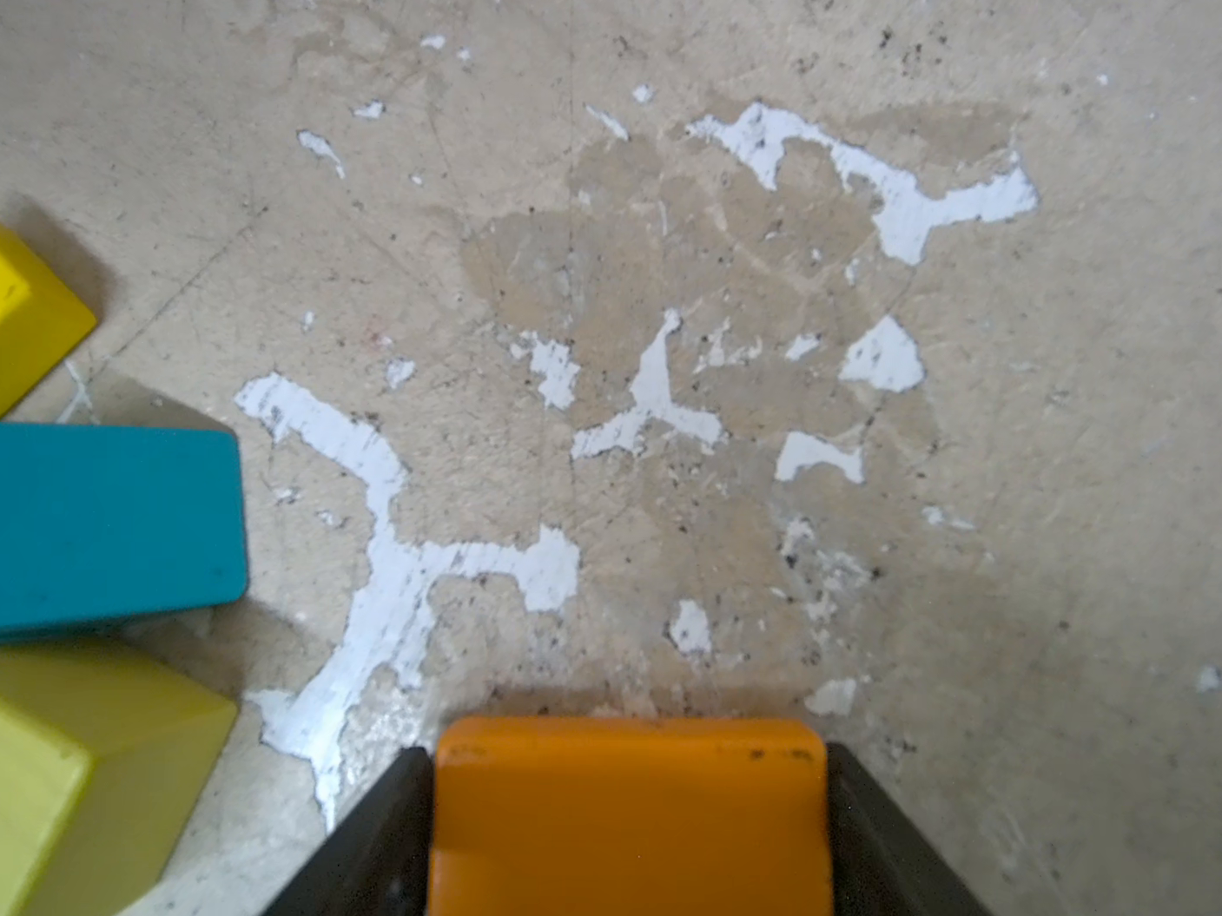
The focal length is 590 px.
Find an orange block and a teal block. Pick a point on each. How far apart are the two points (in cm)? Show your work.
Orange block: at (630, 840), depth ≈ 8.0 cm
Teal block: at (62, 529), depth ≈ 8.7 cm
Gap in the image plane ≈ 9.3 cm
Depth gap = 8.7 - 8.0 = 0.7 cm
Straight-line distance = √(gap in the image plane² + depth gap²) = √(9.3² + 0.7²) = 9.3 cm
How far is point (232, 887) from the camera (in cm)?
9.3
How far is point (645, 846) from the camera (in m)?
0.080
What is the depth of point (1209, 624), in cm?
10.3
